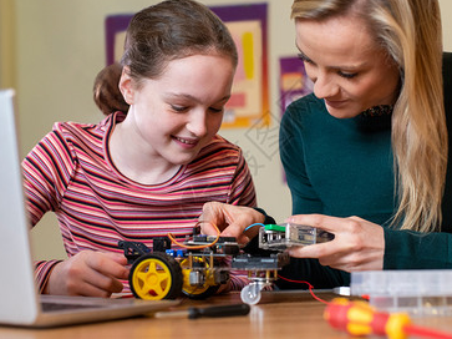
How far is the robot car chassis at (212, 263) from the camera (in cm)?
106.6
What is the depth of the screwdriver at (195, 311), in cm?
88.6
